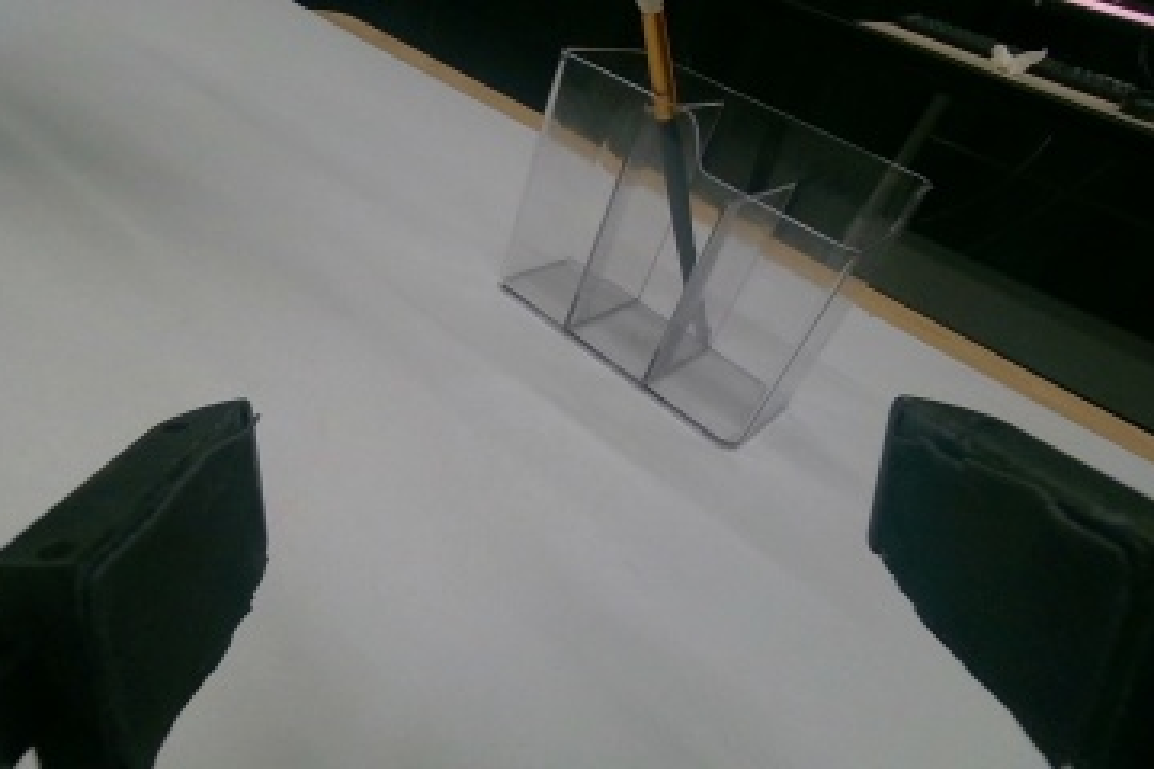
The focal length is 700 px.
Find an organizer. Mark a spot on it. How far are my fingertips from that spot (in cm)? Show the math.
Where the fingertips would meet: at (560, 425), depth ≈ 11.2 cm
Organizer: at (713, 331), depth ≈ 24.7 cm
Forward = object depth - fingertip depth = 24.7 - 11.2 = 13.5 cm
Right of the fingertips ≈ 6.5 cm
Down from the fingertips ≈ -2.5 cm
Distance = sqrt(forward^2 + right^2 + down^2) = sqrt(13.5^2 + 6.5^2 + (-2.5)^2) = 15.2 cm
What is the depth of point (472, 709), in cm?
15.9
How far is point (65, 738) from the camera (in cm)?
6.0
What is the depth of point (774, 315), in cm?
23.0
